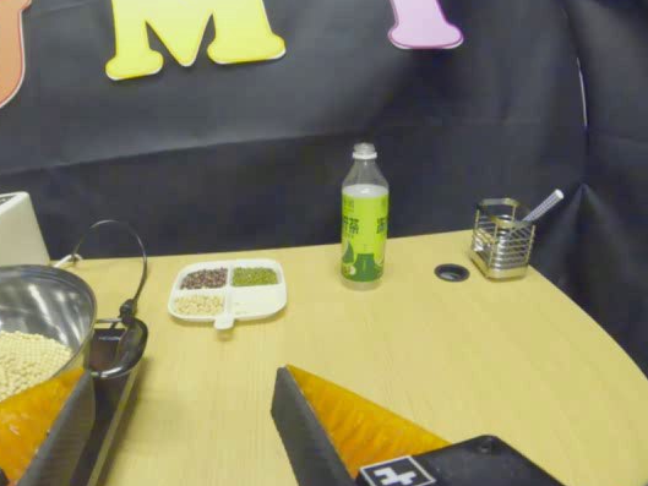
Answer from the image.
The distance between the lens and the surface at x=335, y=283 is 57.5 cm.
Comparing the surface at x=393, y=212 with the surface at x=23, y=294, the object at greater depth is the surface at x=393, y=212.
From the viewpoint, the surface at x=96, y=250 is farther than the surface at x=1, y=202 by approximately 28.7 cm.
Measured from the camera, the surface at x=282, y=195 is 78.2 cm away.
